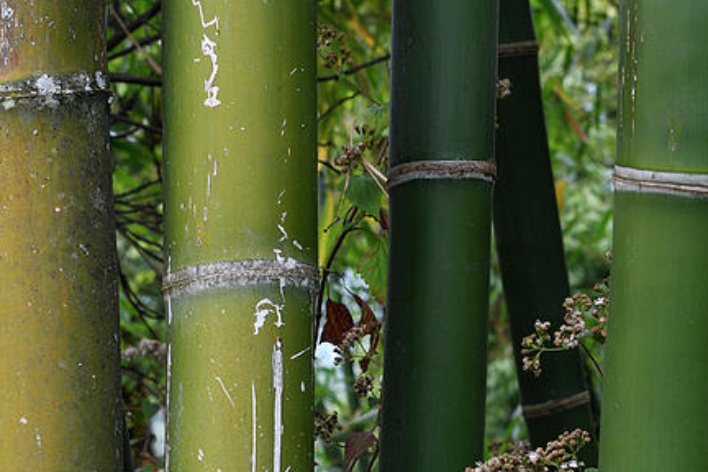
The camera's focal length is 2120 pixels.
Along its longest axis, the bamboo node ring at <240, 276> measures 0.09m.
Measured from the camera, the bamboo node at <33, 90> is 1.20m away.
